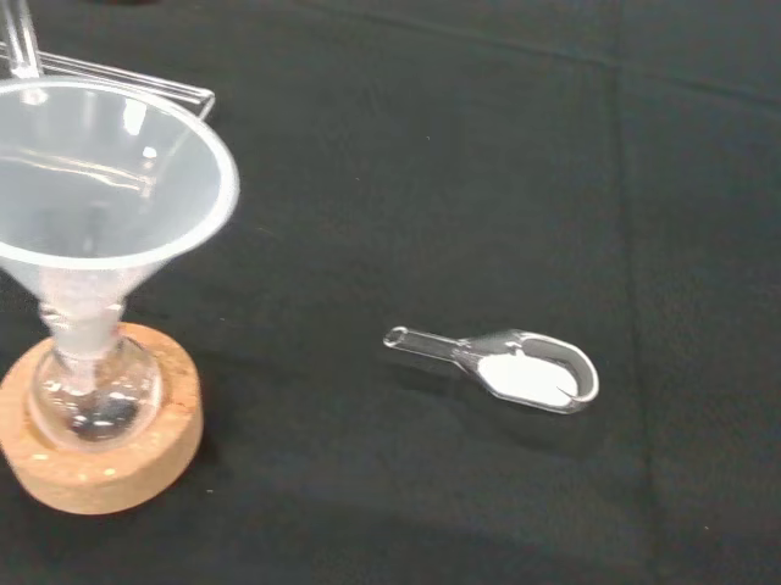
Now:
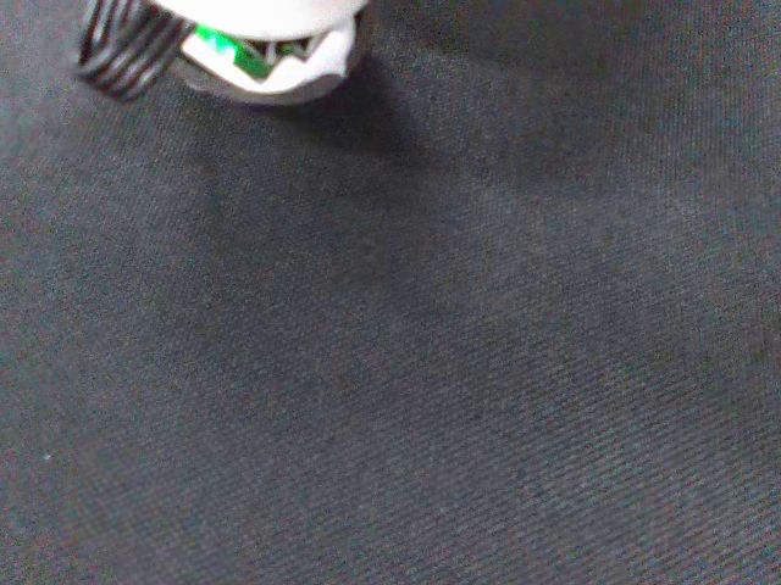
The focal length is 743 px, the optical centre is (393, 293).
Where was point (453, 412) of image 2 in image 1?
out of view
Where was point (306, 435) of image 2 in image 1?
out of view
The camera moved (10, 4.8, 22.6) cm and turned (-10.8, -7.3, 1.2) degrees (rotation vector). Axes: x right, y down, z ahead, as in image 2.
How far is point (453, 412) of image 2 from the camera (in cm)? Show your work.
In image 1: out of view, so can't triangulate
Depth by eye ≈ 9.5 cm
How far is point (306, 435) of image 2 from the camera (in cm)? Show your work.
In image 1: out of view, so can't triangulate
Depth by eye ≈ 9.2 cm
